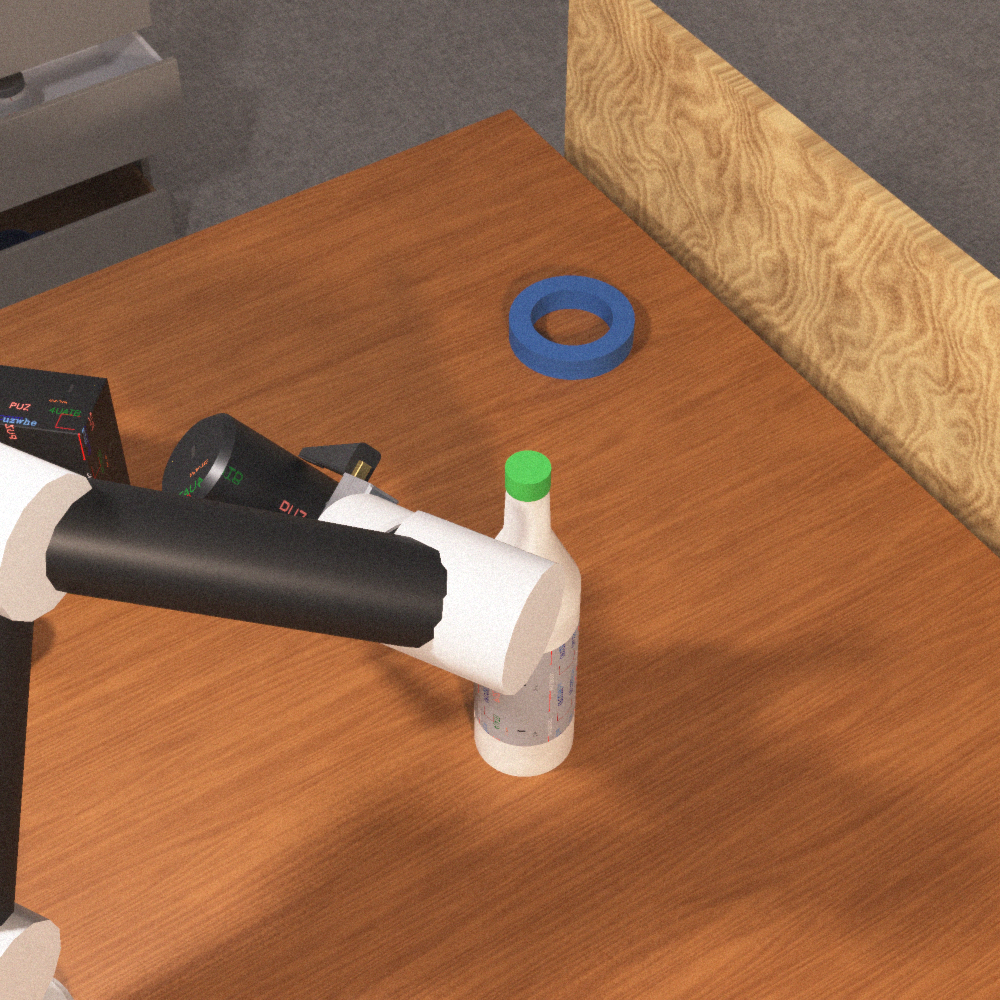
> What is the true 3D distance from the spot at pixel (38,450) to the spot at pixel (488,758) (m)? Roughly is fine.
Somewhere around 0.4 metres.
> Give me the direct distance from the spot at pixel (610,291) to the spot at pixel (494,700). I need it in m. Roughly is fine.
Straight line: 0.5 metres.
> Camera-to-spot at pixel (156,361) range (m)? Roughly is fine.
1.7 metres, roughly.
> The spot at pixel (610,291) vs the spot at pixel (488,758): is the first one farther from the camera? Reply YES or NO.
YES
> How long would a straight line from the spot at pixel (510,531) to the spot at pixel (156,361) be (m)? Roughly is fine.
Approximately 0.6 metres.
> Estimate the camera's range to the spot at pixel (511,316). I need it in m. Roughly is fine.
About 1.7 metres.
